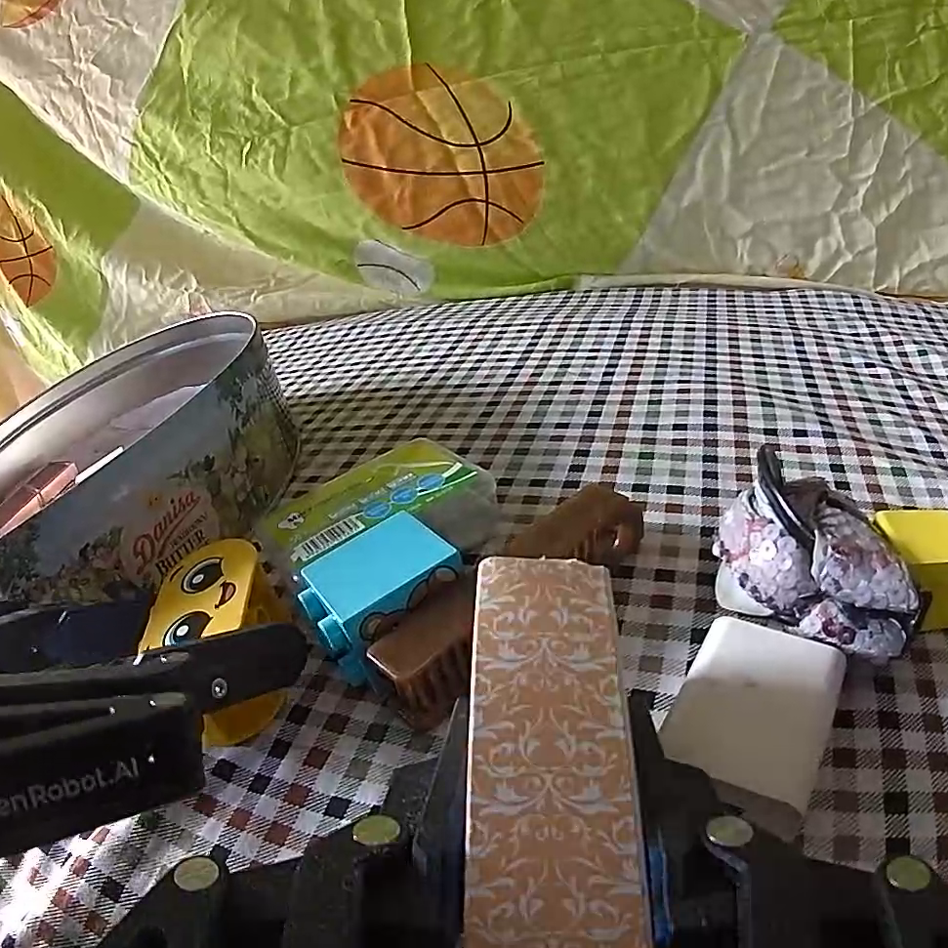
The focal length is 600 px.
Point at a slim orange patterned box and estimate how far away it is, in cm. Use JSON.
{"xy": [552, 873], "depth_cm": 7.3}
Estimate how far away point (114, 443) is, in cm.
34.4
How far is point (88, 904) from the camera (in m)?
0.109
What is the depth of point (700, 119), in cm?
33.0
